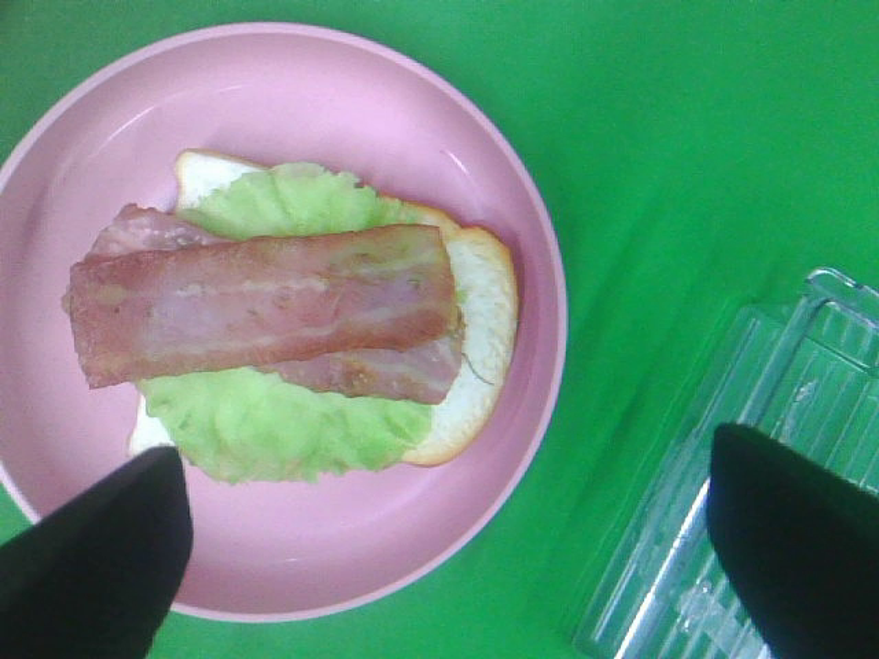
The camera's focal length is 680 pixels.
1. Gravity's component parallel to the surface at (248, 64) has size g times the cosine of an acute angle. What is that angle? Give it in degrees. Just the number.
39
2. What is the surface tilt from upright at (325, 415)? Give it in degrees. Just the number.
88
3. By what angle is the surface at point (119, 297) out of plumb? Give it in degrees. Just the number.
82
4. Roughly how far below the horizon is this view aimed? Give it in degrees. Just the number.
76
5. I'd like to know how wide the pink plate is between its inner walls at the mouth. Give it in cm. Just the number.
19.8
